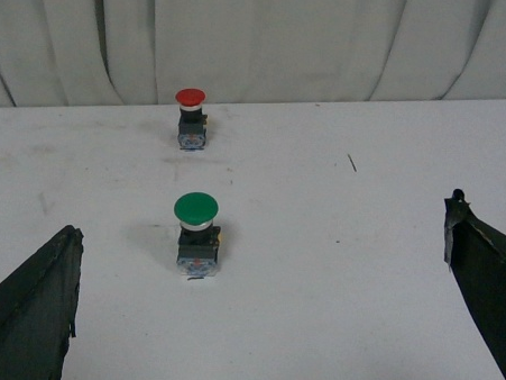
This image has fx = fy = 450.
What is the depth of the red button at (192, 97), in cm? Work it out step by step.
True span ≈ 3.7 cm
Edges: (175, 97), (204, 97)
Span in the image = 204 - 175 = 29 px
Depth = focal length * true span / span in the image = 450 * 3.7 / 29 = 57.4 cm
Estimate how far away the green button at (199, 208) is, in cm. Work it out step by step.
True span ≈ 3.7 cm
Edges: (174, 208), (217, 208)
Span in the image = 217 - 174 = 43 px
Depth = focal length * true span / span in the image = 450 * 3.7 / 43 = 38.7 cm
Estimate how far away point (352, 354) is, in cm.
35.0
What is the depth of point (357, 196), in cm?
51.2
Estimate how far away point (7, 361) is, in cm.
7.0
